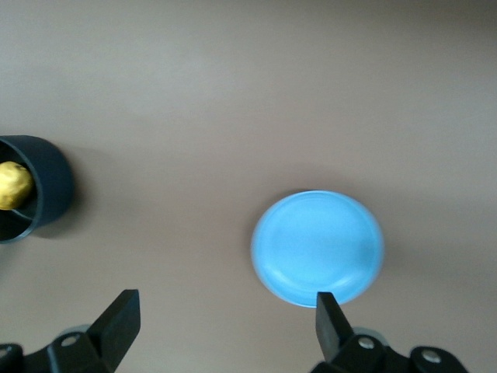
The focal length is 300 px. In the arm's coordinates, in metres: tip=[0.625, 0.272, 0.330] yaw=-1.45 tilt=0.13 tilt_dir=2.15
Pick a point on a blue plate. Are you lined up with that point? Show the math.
Blue plate: pixel (318, 240)
Where the gripper would land: (265, 189)
Error right in the picture ≈ 0.087 m
Error up in the picture ≈ -0.084 m
Picture right, in the arm's axes = (cos(yaw), sin(yaw)) = (cos(-1.45), sin(-1.45)) = (0.121, -0.993)
Picture up, in the arm's axes = (-sin(yaw), cos(yaw)) = (0.993, 0.121)
Move = error right · picture right + error up · picture up = 0.087 · (0.121, -0.993) + (-0.084) · (0.993, 0.121) = (-0.073, -0.097) m
Target = tip + move = (0.625, 0.272) + (-0.073, -0.097) = (0.552, 0.175) m
Length of the move = √((-0.073)² + (-0.097)²) = 0.121 m
Lined up (within 0.02 m)? 0.121 ≥ 0.02, so no
